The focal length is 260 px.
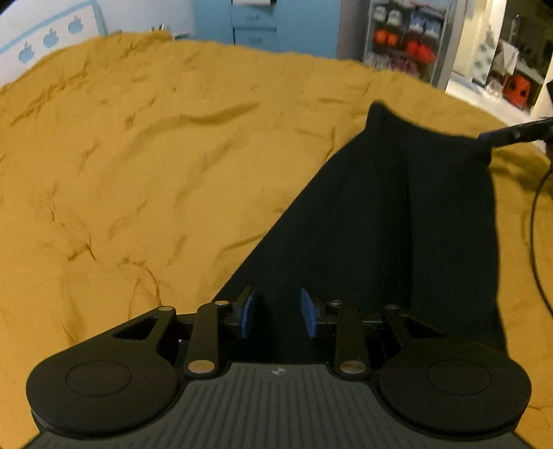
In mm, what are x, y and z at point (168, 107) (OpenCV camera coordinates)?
(-147, -166, 302)

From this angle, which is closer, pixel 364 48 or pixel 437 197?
pixel 437 197

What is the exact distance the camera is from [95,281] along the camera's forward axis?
0.475 ft

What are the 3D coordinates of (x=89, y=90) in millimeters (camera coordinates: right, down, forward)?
(-485, -361, 465)

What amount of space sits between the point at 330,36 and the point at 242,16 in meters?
0.652

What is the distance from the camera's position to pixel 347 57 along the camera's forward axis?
4.301 ft

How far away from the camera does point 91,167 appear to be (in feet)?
0.756

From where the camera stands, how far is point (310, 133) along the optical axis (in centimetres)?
24.3

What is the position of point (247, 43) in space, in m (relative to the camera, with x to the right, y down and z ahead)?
(-0.204, -1.298, 1.456)

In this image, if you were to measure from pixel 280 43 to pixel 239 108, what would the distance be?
147.4 cm

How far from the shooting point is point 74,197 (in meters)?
0.202

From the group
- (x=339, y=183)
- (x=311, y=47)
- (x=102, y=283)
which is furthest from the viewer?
(x=311, y=47)

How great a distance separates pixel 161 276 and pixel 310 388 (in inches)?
4.90

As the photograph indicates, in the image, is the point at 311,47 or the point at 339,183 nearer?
the point at 339,183

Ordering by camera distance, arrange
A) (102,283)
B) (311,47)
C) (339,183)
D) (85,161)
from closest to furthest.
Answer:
(102,283)
(339,183)
(85,161)
(311,47)

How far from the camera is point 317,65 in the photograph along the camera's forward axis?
0.425 meters

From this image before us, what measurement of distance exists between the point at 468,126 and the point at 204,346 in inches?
15.98

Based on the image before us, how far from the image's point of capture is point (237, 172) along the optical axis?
0.207 m

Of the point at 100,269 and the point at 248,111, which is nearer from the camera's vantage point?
the point at 100,269

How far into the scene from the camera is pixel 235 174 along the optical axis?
0.673 feet

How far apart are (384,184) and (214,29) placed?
2.050 meters

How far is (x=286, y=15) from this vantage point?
44.95 inches

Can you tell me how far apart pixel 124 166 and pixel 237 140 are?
0.389 feet
